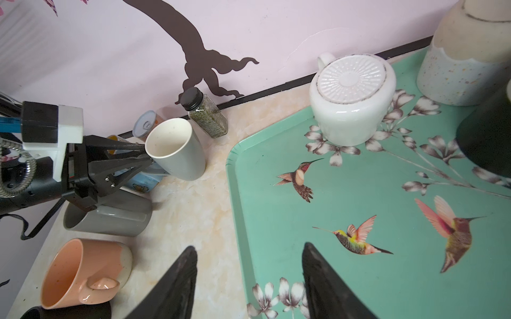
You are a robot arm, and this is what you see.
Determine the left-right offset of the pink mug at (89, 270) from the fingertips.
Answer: left by 24.1 cm
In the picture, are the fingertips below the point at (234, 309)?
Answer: no
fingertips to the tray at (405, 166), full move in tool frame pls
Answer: right by 20.2 cm / down by 3.1 cm / forward by 13.0 cm
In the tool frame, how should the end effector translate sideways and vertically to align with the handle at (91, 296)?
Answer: left by 21.8 cm / down by 19.6 cm
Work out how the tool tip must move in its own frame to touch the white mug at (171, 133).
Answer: left by 13.4 cm / down by 3.0 cm / forward by 24.0 cm
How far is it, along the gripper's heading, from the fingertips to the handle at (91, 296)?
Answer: 7.9 cm
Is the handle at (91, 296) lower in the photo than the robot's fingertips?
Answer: yes
